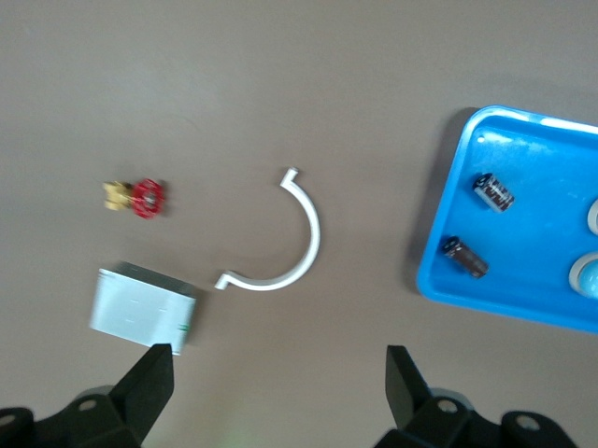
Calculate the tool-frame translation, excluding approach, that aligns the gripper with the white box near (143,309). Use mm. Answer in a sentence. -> The gripper should go 213 millimeters to the left and 82 millimeters down.
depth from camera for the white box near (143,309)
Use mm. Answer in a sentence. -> It's about 506 millimeters away.
